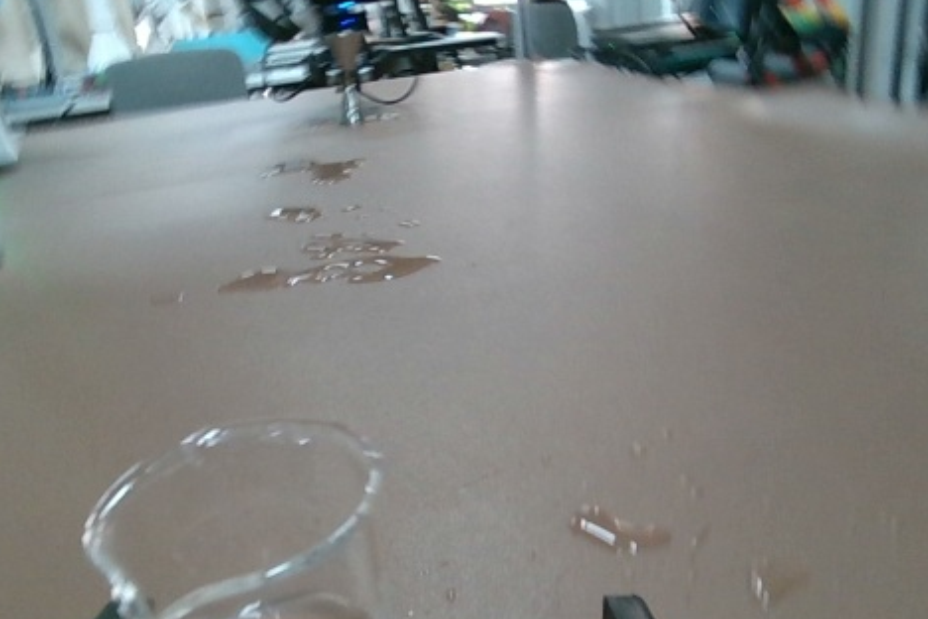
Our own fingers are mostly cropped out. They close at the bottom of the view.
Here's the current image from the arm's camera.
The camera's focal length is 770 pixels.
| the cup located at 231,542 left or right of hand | Left. |
